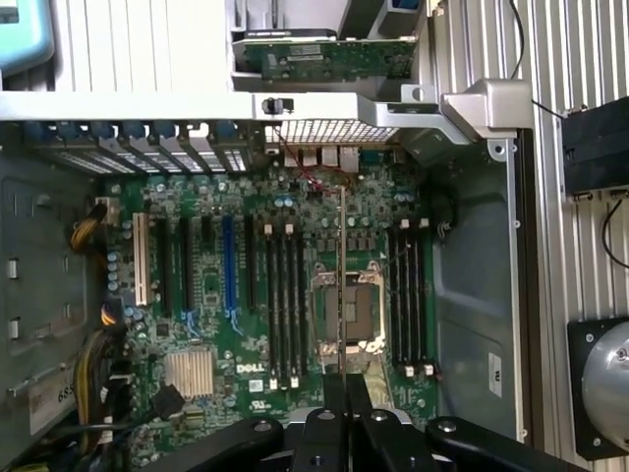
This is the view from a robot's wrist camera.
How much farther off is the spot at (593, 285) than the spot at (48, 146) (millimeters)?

186mm.

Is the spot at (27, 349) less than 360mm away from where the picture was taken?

Yes.

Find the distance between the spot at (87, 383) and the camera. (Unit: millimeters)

288mm.

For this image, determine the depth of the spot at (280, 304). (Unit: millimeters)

385mm.

